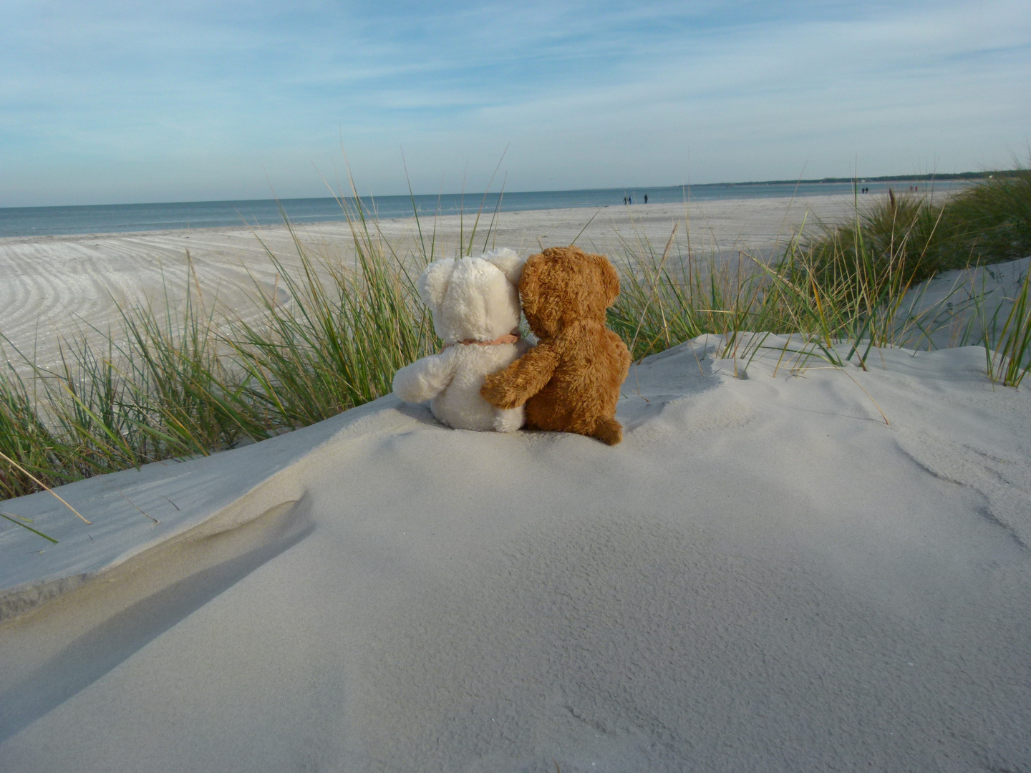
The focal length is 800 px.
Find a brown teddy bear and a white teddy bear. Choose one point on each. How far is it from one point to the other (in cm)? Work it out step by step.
Brown teddy bear: pixel (566, 348), depth ≈ 91.2 cm
White teddy bear: pixel (468, 339), depth ≈ 93.6 cm
Difference in the image plane ≈ 11.4 cm
Depth difference = 93.6 − 91.2 = 2.4 cm
Distance = √(difference in the image plane² + depth difference²) = √(11.4² + 2.4²) = 11.6 cm
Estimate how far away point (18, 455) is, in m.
1.204
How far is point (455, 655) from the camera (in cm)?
62.5
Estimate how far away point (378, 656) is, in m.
0.630
